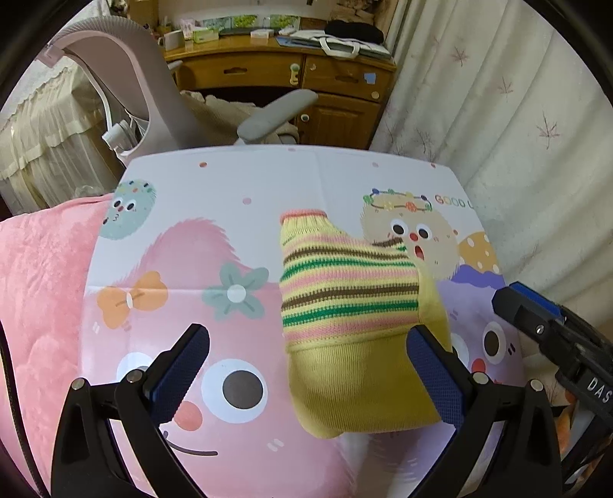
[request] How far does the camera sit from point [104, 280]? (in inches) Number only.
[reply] 9.0
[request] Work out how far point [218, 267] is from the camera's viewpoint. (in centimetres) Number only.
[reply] 26.3
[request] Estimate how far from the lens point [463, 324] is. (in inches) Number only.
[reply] 10.5
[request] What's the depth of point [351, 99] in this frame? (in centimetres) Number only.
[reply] 77.3
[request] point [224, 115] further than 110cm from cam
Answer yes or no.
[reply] no
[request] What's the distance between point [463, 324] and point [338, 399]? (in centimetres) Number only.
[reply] 22.6
